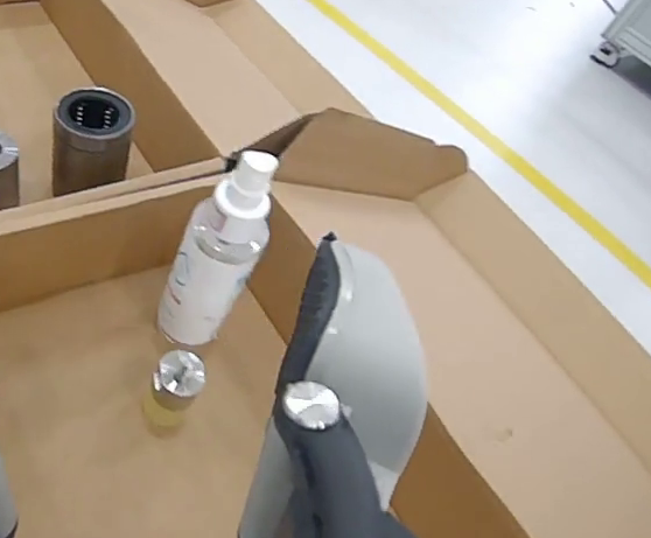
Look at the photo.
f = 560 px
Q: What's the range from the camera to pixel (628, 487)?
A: 15.4 in
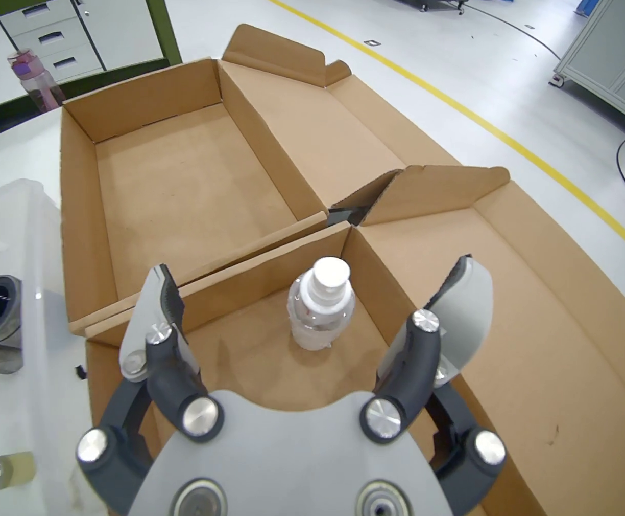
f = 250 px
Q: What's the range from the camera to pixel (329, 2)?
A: 94.3 in
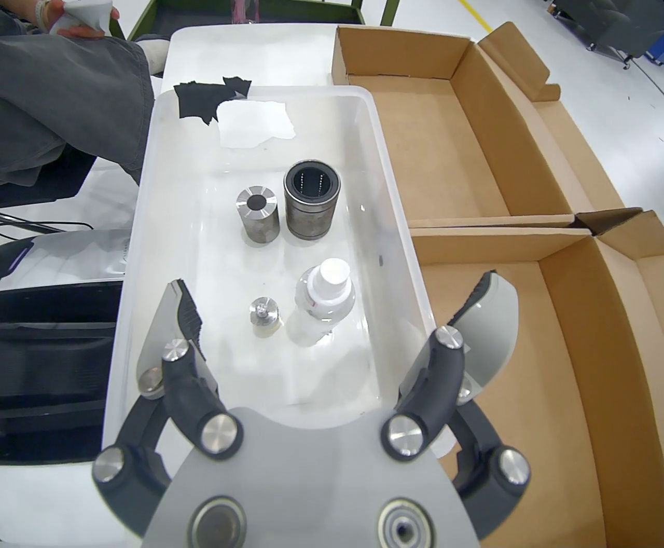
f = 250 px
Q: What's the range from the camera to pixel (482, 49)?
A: 13.9 in
